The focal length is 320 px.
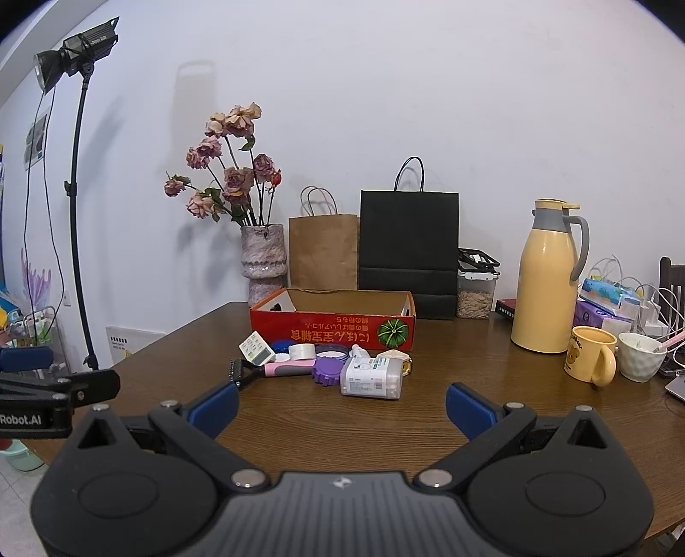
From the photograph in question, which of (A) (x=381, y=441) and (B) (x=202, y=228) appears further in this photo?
(B) (x=202, y=228)

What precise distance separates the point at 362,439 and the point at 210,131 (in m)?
0.79

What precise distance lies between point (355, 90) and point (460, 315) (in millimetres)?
728

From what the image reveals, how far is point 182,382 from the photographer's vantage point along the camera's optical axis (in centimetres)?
47.7

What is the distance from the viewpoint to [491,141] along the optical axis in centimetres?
76.1

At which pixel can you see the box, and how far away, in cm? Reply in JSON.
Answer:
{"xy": [334, 332], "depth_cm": 61.7}

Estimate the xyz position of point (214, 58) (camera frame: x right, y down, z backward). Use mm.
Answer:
(-470, -915, -814)

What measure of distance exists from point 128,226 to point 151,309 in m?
0.36

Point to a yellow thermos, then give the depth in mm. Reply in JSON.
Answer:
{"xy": [548, 279], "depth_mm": 532}

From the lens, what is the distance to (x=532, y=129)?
28.32 inches

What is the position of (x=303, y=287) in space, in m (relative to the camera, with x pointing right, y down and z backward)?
(-0.115, -0.066, -0.920)

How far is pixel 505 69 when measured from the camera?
67.5 cm

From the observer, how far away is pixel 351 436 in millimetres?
359

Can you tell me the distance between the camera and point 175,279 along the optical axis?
3.524 ft

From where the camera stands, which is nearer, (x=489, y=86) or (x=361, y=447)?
(x=361, y=447)

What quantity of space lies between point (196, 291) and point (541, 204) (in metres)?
1.09

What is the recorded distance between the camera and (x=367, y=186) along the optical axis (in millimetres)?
869

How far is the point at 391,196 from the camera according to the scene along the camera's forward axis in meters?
0.77

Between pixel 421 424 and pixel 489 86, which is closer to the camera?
pixel 421 424
